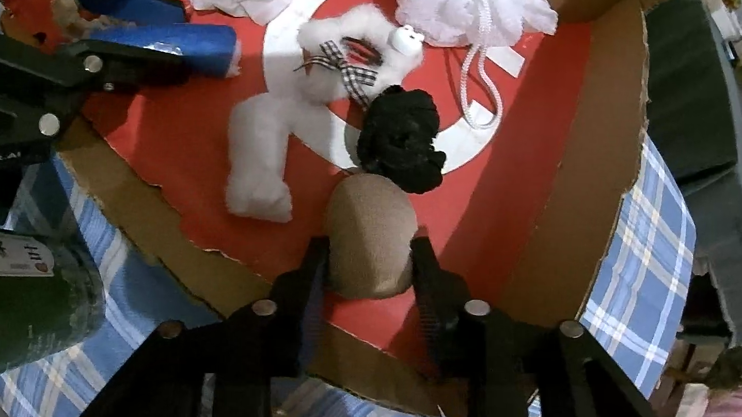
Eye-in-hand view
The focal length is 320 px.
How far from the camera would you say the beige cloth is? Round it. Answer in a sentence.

Relative to the camera, the beige cloth sits at a depth of 11 centimeters.

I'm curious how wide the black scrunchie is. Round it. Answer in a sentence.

In reality, the black scrunchie is 3 centimeters wide.

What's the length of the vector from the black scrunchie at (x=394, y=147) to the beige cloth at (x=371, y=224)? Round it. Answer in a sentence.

The distance from the black scrunchie at (x=394, y=147) to the beige cloth at (x=371, y=224) is 3 centimeters.

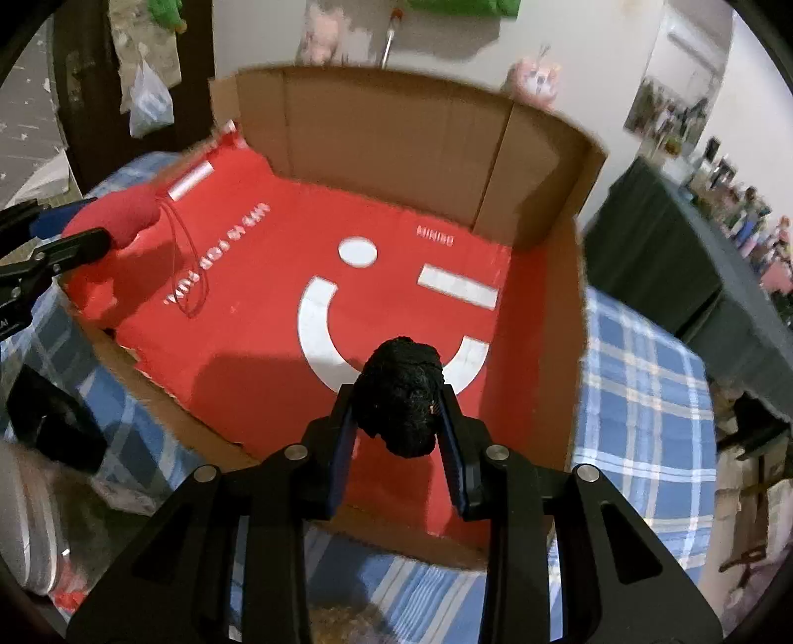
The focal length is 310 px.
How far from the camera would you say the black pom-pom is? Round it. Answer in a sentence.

Relative to the camera, the black pom-pom sits at a depth of 10 centimeters.

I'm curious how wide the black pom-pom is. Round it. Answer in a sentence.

In reality, the black pom-pom is 3 centimeters wide.

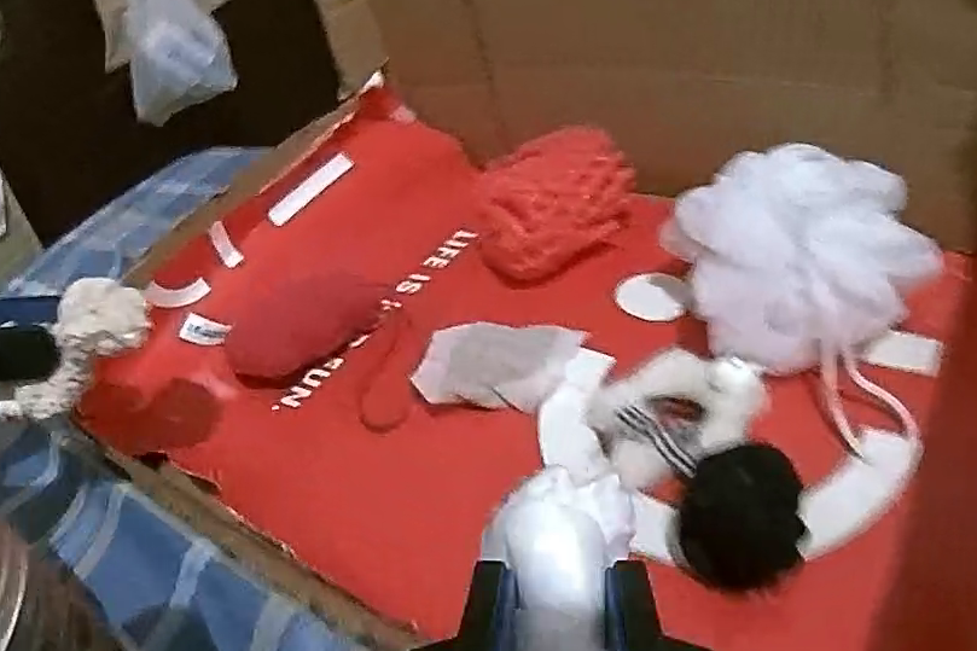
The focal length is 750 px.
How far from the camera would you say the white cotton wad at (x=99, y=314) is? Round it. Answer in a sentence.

Relative to the camera, the white cotton wad at (x=99, y=314) sits at a depth of 22 centimeters.

